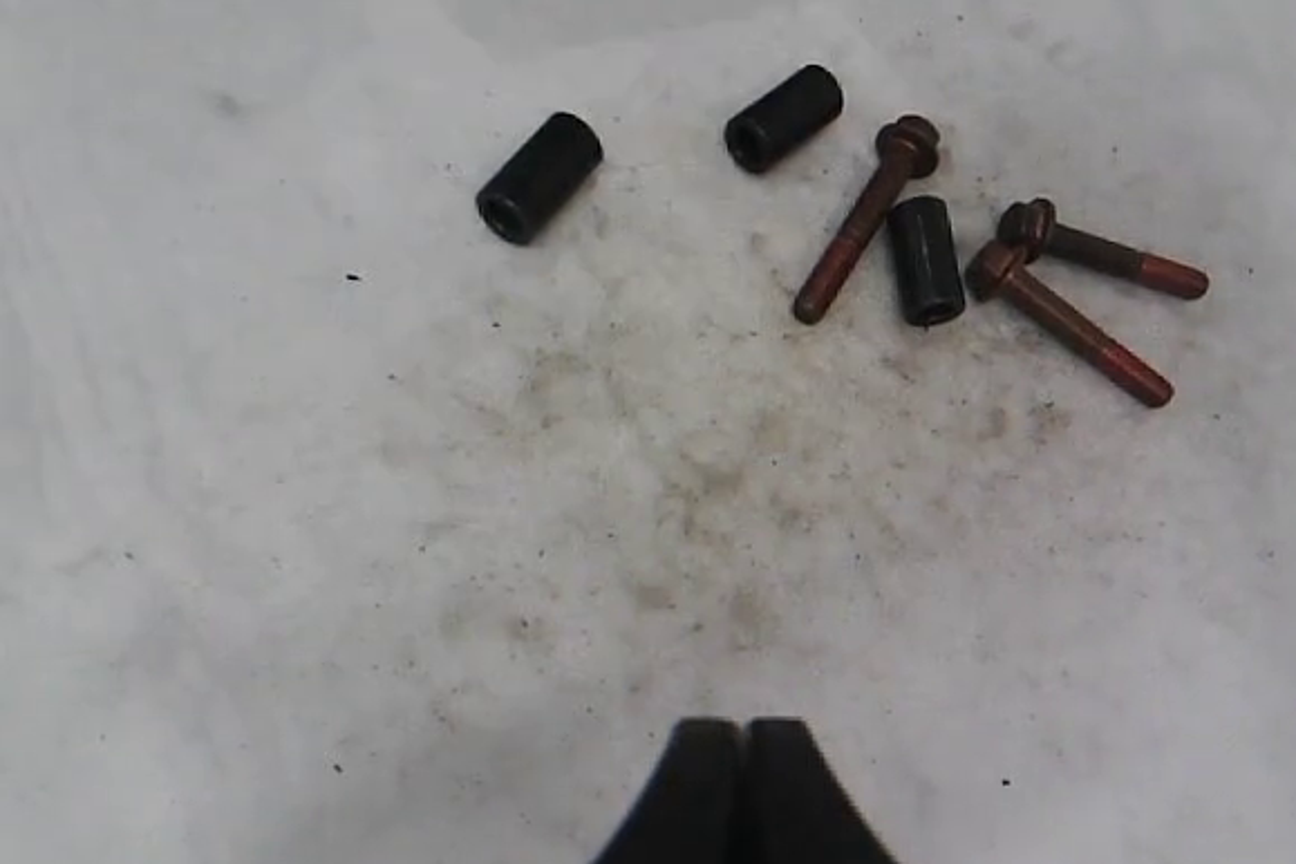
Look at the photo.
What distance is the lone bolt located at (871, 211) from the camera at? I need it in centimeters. It's roughly 32.2 centimeters from the lens.
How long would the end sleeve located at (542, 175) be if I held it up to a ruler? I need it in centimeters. 3.8 centimeters or so.
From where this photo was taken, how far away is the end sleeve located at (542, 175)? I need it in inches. That's 11.3 inches.
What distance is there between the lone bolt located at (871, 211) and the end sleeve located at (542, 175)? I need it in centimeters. approx 9.7 centimeters
